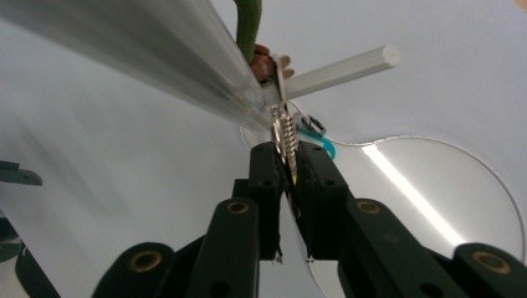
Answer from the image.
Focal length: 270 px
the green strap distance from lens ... 8 cm.
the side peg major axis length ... 4 cm.
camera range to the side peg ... 9 cm.
